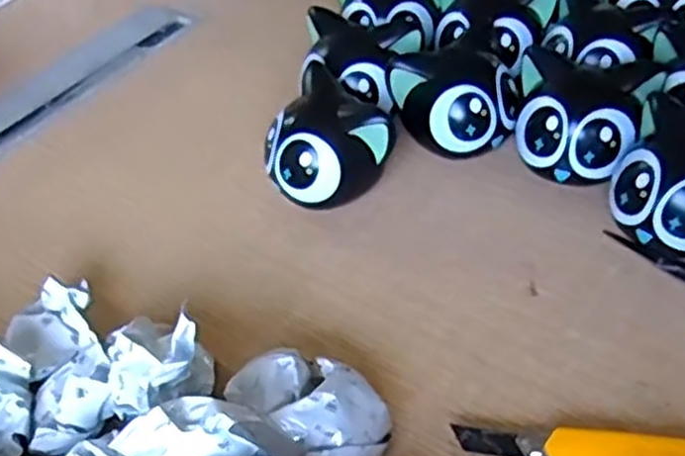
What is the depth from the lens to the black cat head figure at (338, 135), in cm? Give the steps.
Edges: (359, 99), (290, 201)
Real size parallel to the image plane ≈ 9.6 cm
Size in the image = √((359 − 290)² + (201 − 99)²) = 123 px
Focal length ≈ 760 px
Distance from the camera = focal length × real size ÷ size in the image = 760 × 9.6 ÷ 123 = 59.3 cm
